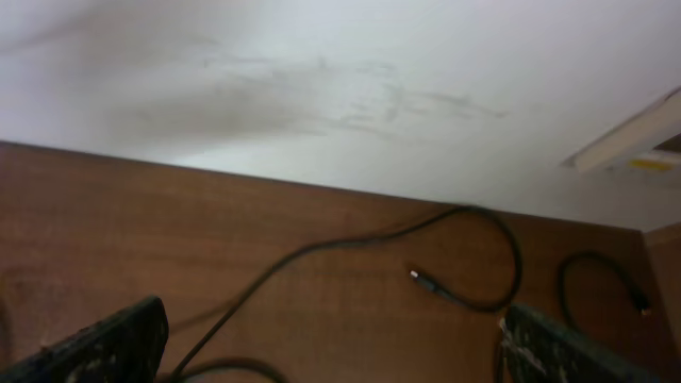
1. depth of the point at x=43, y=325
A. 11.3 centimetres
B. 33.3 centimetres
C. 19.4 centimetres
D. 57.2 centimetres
B
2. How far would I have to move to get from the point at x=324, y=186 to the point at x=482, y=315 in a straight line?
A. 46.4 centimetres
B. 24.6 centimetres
B
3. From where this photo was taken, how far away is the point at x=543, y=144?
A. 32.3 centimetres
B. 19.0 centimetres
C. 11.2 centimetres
A
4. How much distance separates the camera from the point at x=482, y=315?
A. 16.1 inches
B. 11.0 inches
A
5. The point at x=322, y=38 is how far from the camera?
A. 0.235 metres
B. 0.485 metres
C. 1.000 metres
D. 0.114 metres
A
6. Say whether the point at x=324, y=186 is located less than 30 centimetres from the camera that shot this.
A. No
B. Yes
A
